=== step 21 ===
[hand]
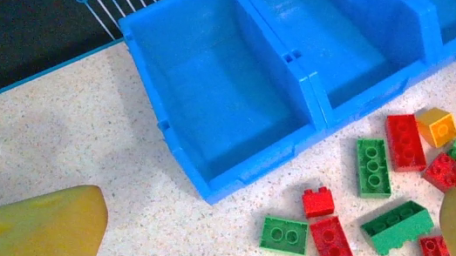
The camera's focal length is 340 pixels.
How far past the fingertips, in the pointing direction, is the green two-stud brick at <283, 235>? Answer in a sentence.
In the gripper's forward direction, the gap from the tips to the green two-stud brick at <283, 235> measures 17.3 cm.

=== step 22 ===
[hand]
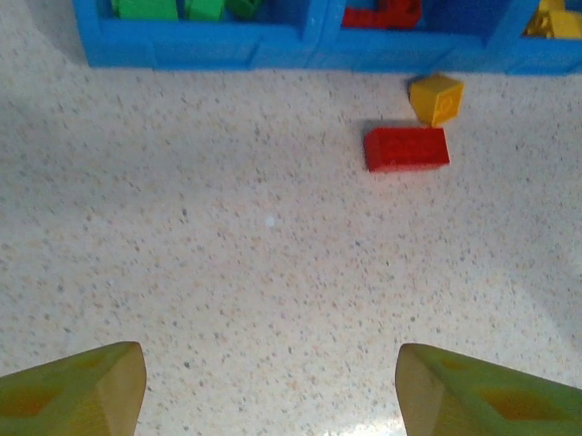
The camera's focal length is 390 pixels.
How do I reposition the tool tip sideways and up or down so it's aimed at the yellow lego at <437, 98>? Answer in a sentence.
To face the yellow lego at <437, 98> head-on, the hand should translate 13.6 cm right and 2.0 cm up.

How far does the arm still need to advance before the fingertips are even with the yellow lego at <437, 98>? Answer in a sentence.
For the fingertips to be even with the yellow lego at <437, 98>, the arm must advance 26.2 cm.

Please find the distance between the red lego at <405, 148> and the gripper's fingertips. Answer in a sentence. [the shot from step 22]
The distance separating the red lego at <405, 148> from the fingertips is 25.8 cm.

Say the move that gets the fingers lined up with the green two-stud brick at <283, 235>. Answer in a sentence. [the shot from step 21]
The planar move that aligns the end effector with the green two-stud brick at <283, 235> is 1.4 cm right and 23.1 cm down.

